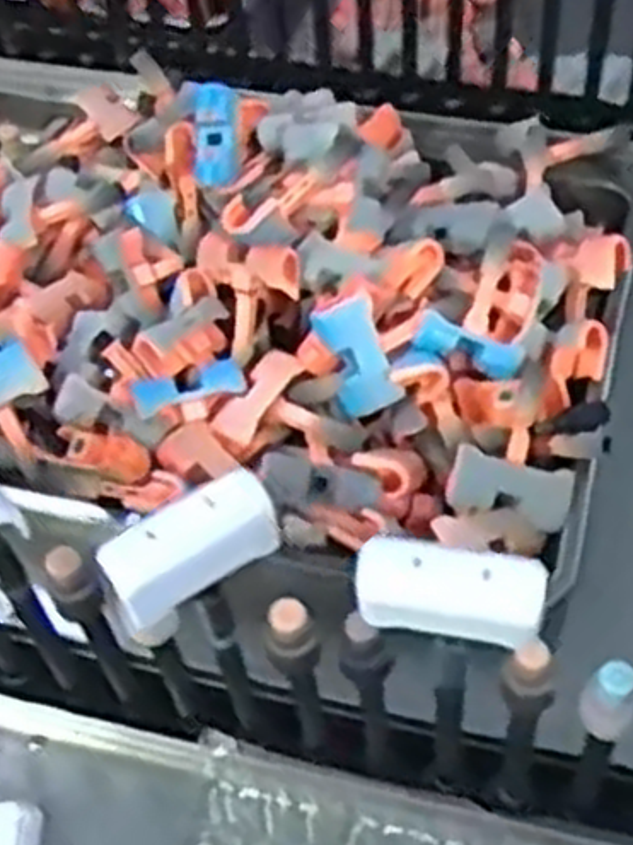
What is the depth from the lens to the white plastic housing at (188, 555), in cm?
53.7
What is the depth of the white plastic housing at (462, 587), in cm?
51.0
